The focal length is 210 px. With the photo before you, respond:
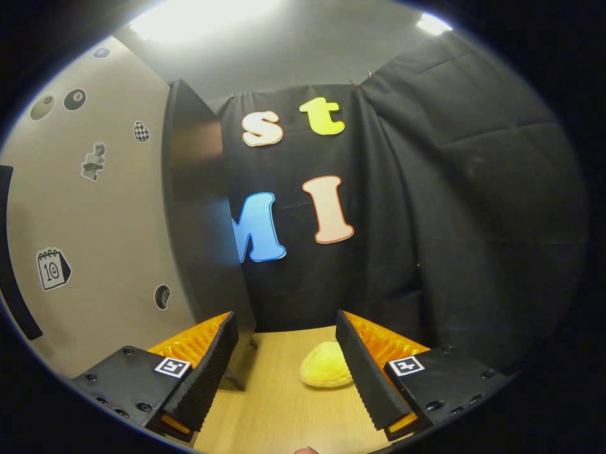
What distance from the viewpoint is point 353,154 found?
750mm

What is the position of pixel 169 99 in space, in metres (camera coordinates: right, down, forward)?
(-0.257, -0.296, 0.259)

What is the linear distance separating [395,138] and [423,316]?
756 mm

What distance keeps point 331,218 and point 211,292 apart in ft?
1.709

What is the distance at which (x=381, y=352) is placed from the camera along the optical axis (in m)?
0.082

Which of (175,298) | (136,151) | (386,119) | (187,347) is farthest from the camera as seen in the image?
(386,119)

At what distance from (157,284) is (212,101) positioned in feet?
3.353

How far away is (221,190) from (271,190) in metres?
0.266

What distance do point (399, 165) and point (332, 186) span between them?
27.4cm

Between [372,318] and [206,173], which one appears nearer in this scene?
[206,173]

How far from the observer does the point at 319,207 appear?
0.757 meters

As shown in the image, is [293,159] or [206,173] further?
[293,159]

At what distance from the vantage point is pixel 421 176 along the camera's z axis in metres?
0.585

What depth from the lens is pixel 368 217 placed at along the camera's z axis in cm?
73.4

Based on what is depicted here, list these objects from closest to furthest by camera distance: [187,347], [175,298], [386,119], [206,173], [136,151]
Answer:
1. [187,347]
2. [136,151]
3. [175,298]
4. [206,173]
5. [386,119]

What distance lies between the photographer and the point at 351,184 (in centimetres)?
75.0

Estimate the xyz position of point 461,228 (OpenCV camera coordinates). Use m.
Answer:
(0.482, 0.001, 0.477)

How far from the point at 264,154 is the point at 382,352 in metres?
0.828

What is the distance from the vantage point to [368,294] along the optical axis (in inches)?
29.14

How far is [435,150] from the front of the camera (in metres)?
0.509

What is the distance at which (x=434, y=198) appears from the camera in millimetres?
555

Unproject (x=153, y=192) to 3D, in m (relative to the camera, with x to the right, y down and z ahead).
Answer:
(-0.226, -0.063, 0.243)

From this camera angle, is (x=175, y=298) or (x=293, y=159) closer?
(x=175, y=298)
